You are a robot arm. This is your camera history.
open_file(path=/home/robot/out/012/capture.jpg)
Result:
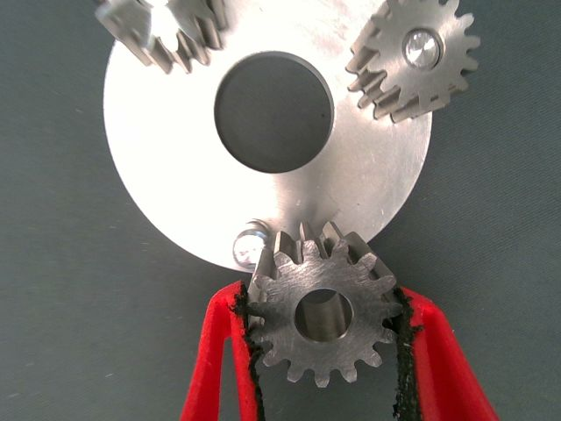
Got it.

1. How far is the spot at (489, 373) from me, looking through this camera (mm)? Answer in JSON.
{"estimate_mm": 167}
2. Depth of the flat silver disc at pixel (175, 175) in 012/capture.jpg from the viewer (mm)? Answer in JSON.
{"estimate_mm": 141}
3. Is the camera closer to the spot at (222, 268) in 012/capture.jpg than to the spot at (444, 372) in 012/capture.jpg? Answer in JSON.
{"estimate": false}
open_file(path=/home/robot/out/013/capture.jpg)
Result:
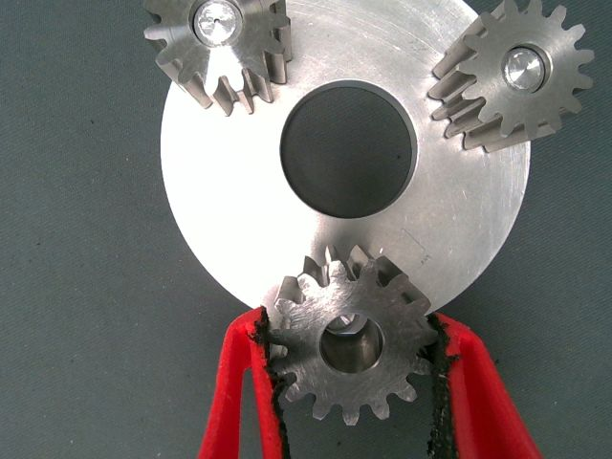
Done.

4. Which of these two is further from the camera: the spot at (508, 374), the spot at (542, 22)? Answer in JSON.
{"estimate": "spot at (508, 374)"}
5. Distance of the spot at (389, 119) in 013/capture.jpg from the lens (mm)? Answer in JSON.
{"estimate_mm": 140}
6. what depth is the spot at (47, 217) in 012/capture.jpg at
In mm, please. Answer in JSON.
{"estimate_mm": 142}
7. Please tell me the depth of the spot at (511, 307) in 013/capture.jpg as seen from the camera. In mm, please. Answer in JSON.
{"estimate_mm": 147}
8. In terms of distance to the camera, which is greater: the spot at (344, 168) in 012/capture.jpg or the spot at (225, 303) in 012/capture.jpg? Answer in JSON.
{"estimate": "spot at (344, 168) in 012/capture.jpg"}
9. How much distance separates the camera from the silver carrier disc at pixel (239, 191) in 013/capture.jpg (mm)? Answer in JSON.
{"estimate_mm": 135}
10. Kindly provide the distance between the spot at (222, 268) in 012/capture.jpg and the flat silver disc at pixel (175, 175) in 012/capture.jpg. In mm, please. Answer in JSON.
{"estimate_mm": 45}
